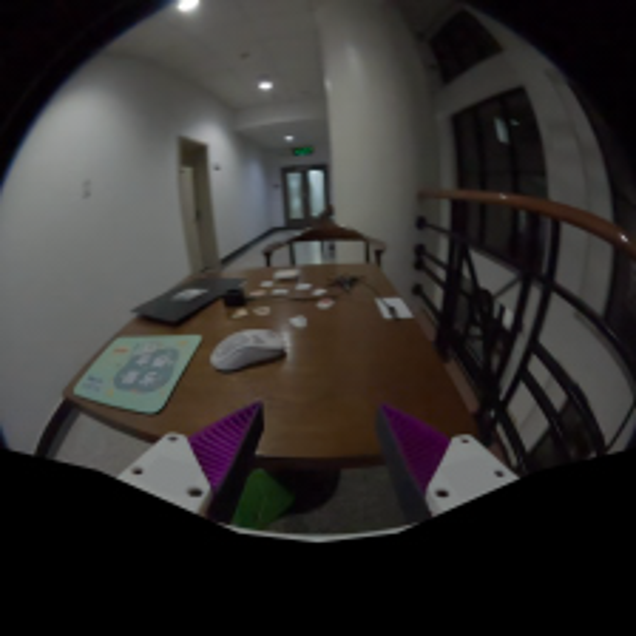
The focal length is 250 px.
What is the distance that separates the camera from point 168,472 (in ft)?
0.21

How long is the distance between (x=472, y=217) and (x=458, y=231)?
4.92 metres

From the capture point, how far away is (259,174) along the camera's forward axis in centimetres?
547.1

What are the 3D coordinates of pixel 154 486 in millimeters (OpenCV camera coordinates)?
(-55, 57, 53)

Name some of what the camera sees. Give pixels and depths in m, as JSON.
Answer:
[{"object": "doorway", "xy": [302, 191], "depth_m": 6.415}, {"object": "chair", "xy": [325, 234], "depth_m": 1.442}, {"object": "pale green patterned mouse mat", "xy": [137, 367], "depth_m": 0.358}, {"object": "brown wooden table", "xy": [356, 384], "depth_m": 0.327}, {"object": "dark laptop", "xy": [185, 299], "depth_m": 0.615}, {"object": "railing", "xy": [526, 271], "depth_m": 0.550}]

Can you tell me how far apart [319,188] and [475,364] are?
21.706ft

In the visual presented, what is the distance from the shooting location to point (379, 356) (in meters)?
0.38

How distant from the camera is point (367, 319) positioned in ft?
1.61

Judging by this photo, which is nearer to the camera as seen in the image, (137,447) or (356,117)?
(137,447)

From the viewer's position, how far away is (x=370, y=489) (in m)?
0.77

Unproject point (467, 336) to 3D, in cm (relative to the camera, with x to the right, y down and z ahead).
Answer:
(79.6, 10.3, 116.0)

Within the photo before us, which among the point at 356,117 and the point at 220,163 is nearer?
the point at 356,117

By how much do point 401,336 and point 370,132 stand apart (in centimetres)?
153.1

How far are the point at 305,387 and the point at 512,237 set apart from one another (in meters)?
4.92

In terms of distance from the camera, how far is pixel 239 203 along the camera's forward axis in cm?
444.8

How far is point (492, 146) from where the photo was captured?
302.7 centimetres

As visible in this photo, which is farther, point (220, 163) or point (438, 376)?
point (220, 163)

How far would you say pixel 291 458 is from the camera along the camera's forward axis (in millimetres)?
230
